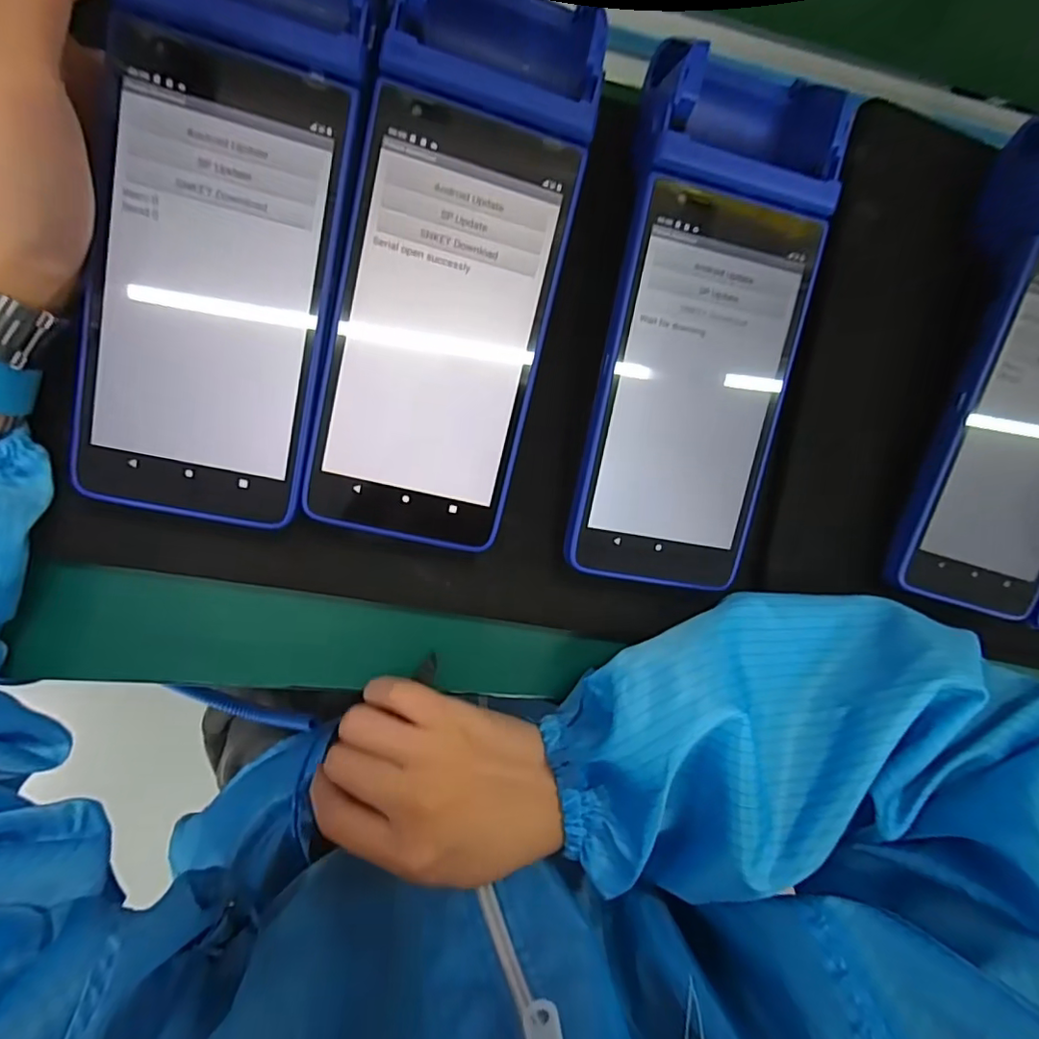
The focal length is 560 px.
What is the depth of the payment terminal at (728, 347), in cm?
23.3
